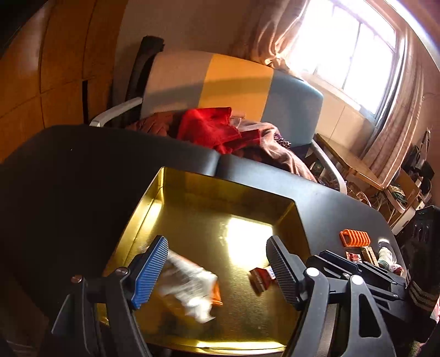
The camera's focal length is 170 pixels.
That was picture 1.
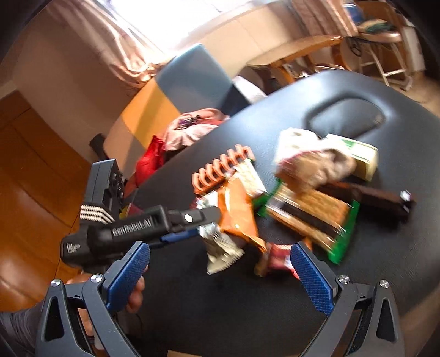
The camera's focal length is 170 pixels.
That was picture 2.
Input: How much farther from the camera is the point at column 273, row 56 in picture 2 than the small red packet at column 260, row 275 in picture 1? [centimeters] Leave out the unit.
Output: 43.6
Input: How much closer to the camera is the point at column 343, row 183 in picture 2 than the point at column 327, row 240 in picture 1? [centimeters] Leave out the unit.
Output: 18.7
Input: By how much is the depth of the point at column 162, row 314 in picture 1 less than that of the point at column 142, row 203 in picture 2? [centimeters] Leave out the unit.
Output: 37.2
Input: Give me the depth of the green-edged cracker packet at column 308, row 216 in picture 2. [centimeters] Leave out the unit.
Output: 15.8
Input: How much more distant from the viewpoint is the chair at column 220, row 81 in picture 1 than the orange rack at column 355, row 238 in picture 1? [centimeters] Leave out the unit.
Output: 49.4
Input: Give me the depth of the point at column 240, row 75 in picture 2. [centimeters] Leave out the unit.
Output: 105.0
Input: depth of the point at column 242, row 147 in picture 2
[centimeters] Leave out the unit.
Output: 31.5
